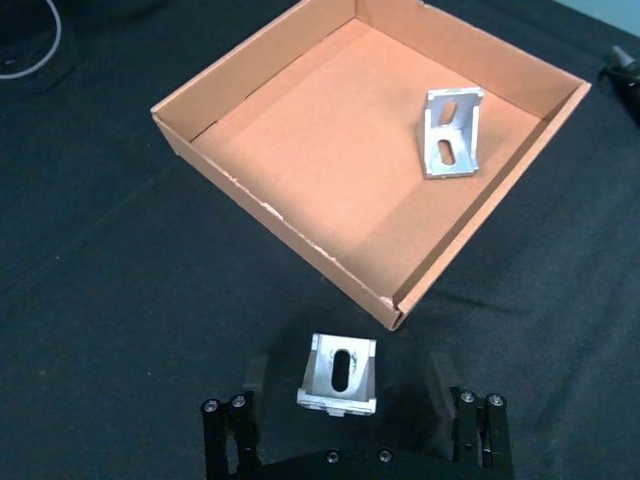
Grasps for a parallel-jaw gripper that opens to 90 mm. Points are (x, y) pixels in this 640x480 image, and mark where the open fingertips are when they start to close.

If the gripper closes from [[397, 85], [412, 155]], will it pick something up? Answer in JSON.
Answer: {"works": false, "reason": "slips"}

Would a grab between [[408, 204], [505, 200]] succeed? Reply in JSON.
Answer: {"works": false, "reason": "misses"}

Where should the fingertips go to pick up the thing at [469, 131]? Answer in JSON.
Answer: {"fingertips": [[404, 141], [489, 136]]}

